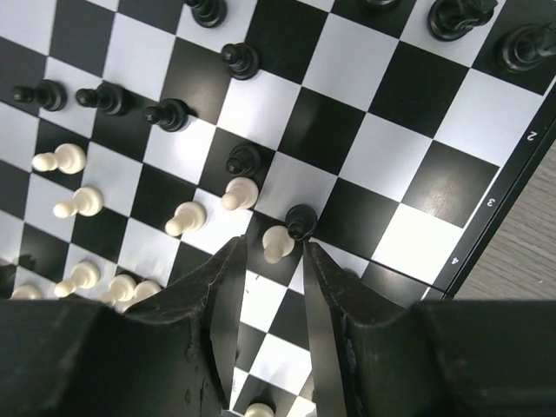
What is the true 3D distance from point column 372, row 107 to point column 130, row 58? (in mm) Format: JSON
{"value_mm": 116}
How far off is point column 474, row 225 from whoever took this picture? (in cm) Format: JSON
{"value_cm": 15.5}
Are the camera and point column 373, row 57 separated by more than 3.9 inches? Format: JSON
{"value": true}
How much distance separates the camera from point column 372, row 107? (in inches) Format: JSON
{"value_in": 5.9}
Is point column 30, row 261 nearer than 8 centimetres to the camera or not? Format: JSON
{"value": false}
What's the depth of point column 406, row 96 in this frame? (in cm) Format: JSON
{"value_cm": 14.5}
